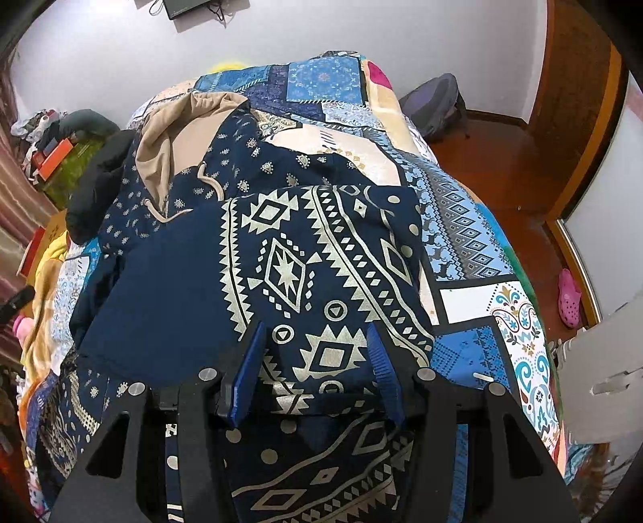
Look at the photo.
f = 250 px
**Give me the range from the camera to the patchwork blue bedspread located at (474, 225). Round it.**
Approximately 20 cm.

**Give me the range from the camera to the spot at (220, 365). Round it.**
Approximately 8 cm.

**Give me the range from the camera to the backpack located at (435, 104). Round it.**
Approximately 97 cm.

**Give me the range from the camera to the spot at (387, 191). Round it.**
Approximately 16 cm.

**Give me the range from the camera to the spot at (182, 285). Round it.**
Approximately 14 cm.

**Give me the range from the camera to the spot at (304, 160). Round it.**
Approximately 18 cm.

